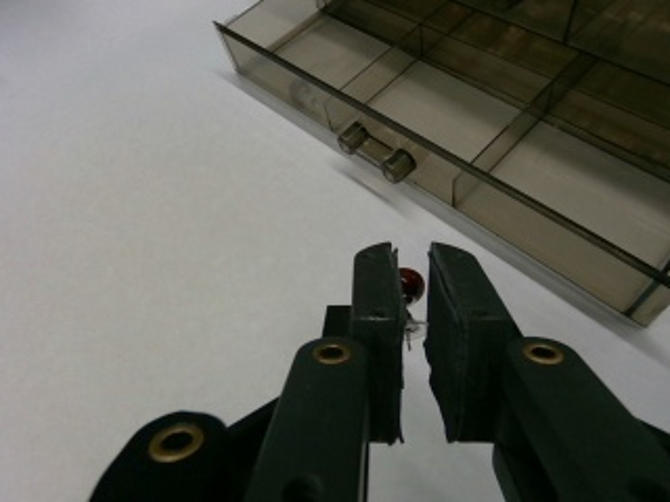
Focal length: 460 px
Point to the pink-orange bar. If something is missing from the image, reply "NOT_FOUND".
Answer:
NOT_FOUND
